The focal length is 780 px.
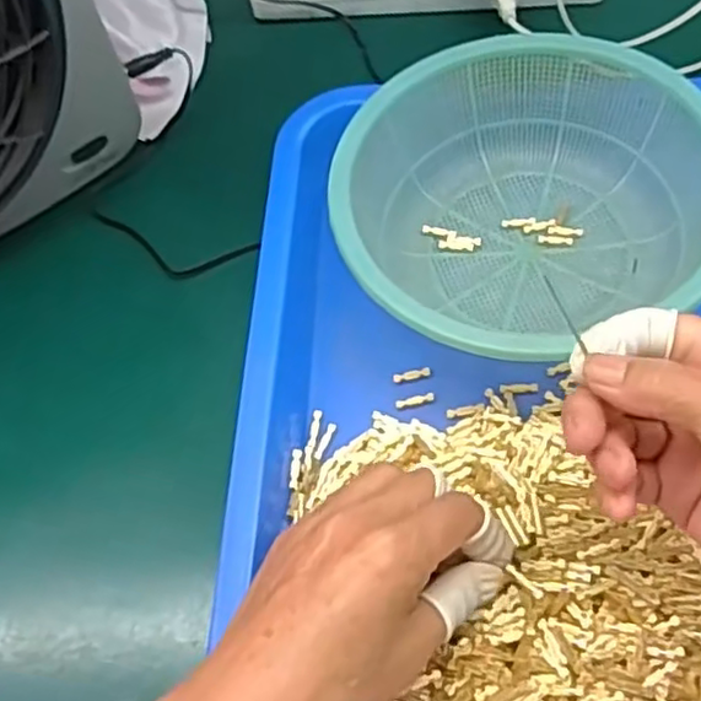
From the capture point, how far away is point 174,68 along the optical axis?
0.498m

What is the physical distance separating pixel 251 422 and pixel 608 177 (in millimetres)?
237

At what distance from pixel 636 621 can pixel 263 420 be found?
0.176 meters

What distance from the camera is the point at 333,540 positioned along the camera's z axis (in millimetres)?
268

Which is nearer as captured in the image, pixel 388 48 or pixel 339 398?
pixel 339 398

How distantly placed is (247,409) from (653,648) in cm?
19.4

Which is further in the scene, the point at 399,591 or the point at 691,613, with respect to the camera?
the point at 691,613

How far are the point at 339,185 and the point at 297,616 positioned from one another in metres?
0.201

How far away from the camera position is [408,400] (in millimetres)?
373

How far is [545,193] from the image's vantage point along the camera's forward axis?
0.425m

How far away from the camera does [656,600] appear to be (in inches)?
11.76

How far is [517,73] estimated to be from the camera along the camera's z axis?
1.351 ft

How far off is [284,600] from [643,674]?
0.143 m

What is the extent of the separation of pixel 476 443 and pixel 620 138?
0.619ft

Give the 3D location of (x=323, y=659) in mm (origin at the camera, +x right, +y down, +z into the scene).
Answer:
(-8, 98, 248)

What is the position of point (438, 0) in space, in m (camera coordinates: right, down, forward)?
(0.059, -0.231, 0.508)

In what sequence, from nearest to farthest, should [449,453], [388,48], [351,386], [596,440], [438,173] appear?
1. [596,440]
2. [449,453]
3. [351,386]
4. [438,173]
5. [388,48]

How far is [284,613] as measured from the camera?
0.851 ft

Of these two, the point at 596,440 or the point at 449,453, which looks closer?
the point at 596,440

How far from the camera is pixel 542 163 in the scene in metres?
0.432

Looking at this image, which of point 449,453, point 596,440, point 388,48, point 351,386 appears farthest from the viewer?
point 388,48

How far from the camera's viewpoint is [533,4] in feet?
1.555

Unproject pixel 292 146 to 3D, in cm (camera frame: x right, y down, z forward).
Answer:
(-3.0, -11.0, 42.3)
